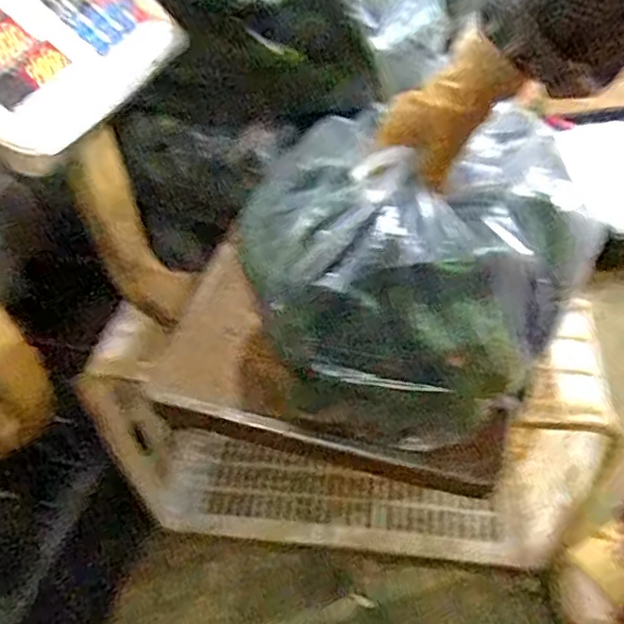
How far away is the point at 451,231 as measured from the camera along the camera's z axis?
1.477 feet

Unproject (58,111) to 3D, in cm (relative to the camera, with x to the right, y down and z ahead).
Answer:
(-19.9, -15.7, 48.3)

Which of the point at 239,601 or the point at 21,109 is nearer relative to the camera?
the point at 21,109

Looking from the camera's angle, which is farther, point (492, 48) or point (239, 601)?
point (239, 601)

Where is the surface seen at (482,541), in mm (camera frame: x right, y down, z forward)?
(265, 355, 940)

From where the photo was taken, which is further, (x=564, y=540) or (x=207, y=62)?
(x=564, y=540)

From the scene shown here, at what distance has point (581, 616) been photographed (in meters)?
0.87

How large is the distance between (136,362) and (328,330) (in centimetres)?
34.6

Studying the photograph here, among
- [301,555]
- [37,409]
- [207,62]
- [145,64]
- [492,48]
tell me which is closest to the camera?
[492,48]

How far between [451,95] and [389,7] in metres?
0.35

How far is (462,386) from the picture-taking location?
46.4cm

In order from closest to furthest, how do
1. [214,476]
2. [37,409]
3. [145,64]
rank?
[145,64] < [37,409] < [214,476]

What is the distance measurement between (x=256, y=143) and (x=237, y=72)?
9.5 cm

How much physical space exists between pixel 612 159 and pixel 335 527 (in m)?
1.23

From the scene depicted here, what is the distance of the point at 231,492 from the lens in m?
1.03

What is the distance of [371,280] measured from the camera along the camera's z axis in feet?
1.47

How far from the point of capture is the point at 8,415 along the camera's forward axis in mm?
817

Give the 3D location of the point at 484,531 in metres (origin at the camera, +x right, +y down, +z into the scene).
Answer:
(0.270, 0.344, 0.949)

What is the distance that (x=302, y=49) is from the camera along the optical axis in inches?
27.52

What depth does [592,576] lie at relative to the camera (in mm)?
839

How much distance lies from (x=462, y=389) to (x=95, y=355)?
45.0cm

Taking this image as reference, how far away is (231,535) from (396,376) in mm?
625

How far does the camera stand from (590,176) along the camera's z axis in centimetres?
160.5
